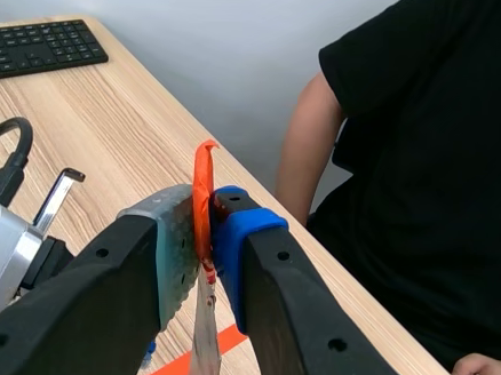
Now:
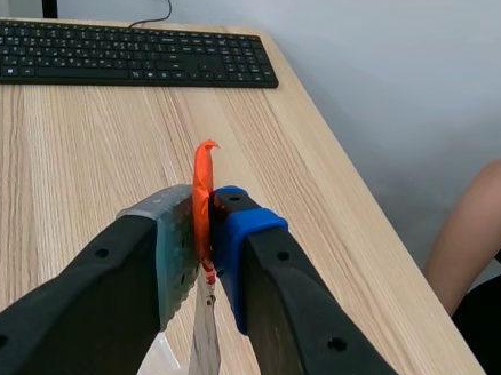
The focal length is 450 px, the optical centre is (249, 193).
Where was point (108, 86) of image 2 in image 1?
out of view
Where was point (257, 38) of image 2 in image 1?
[81, 21]
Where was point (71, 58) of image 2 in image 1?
out of view
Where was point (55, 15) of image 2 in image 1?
out of view
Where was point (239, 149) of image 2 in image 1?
[78, 118]
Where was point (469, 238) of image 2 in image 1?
[303, 150]
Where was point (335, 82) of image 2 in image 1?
[167, 48]
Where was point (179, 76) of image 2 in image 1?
[7, 67]
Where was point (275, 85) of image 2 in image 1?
[105, 59]
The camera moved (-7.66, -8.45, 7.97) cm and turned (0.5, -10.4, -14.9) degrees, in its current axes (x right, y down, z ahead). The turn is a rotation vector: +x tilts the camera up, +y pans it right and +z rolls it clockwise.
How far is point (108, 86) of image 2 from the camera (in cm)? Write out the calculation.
Match in image 1: out of view, so can't triangulate
Depth by eye ≈ 58.4 cm
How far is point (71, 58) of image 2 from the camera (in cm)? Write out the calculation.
Match in image 1: out of view, so can't triangulate
Depth by eye ≈ 57.9 cm
